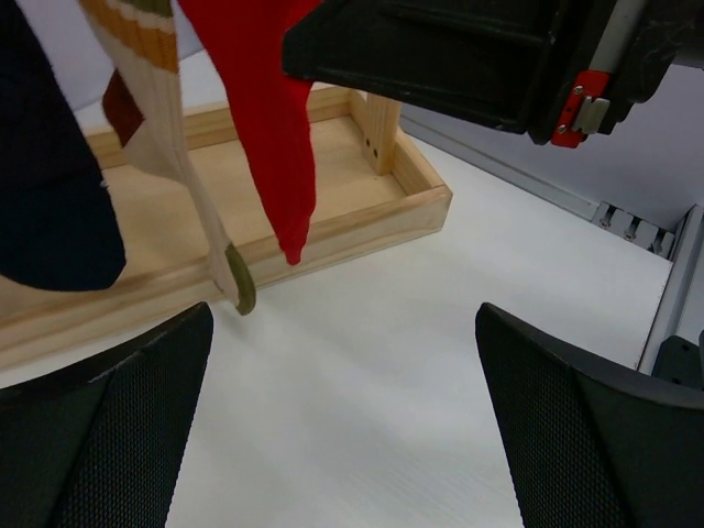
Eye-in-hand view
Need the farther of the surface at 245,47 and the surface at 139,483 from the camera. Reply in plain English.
The surface at 245,47 lies farther out.
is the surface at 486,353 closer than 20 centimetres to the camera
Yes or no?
yes
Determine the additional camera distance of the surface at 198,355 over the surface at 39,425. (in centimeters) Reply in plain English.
Depth difference is 6.9 centimetres.
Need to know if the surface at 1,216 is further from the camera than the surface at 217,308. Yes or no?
no
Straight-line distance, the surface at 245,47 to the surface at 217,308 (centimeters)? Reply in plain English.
About 27.5 centimetres.
